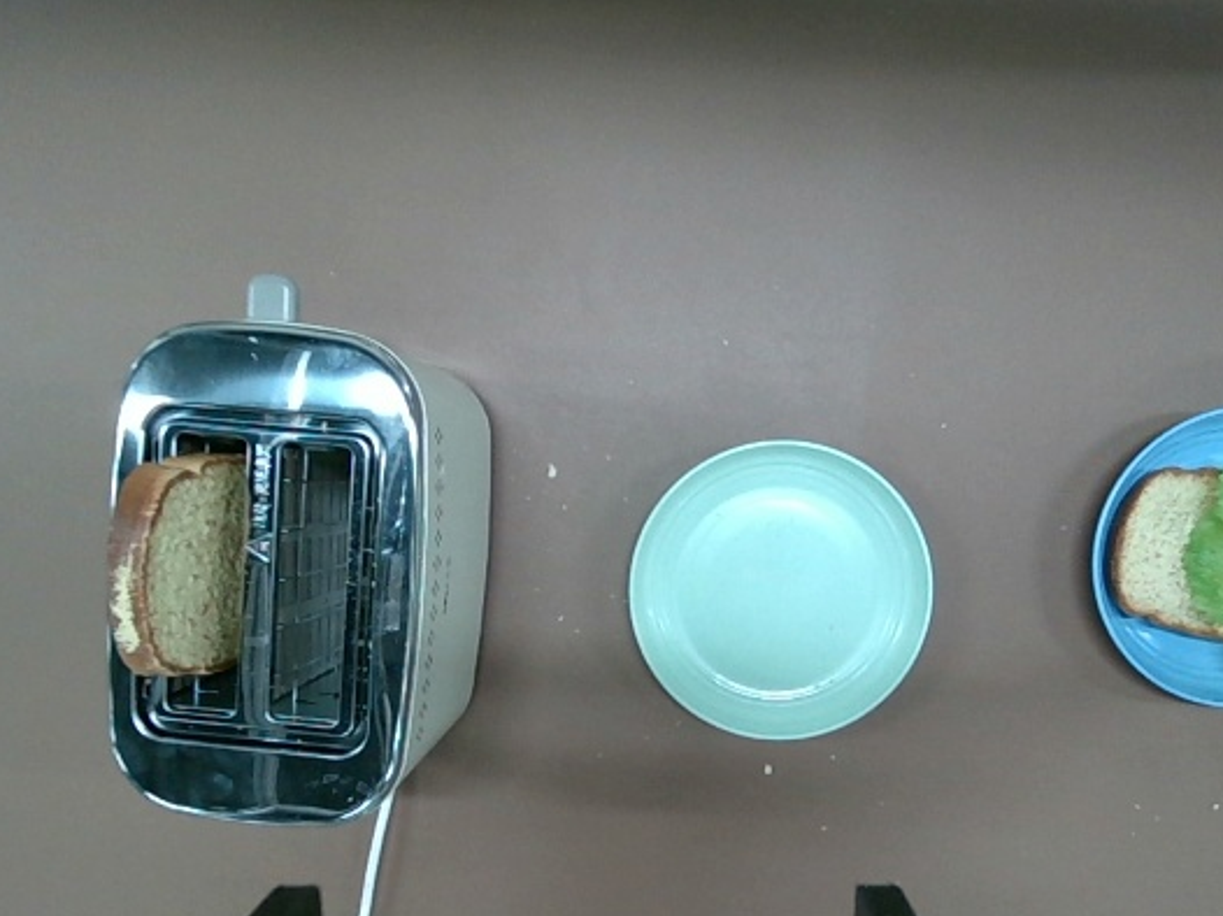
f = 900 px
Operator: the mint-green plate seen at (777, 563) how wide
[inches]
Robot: ~7.8in.
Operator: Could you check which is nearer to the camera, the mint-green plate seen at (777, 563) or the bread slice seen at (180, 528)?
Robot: The bread slice.
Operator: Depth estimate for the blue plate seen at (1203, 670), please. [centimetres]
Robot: ~60.0cm.
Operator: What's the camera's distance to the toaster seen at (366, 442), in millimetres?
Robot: ~429mm.
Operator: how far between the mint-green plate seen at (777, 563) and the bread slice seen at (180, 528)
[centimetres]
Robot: ~35.9cm.
